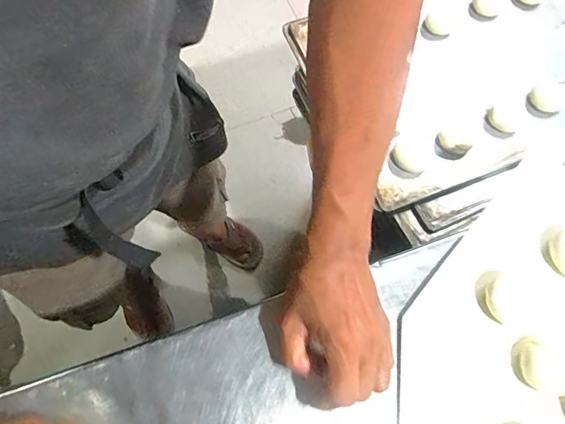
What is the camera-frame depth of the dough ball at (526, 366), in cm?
37.0
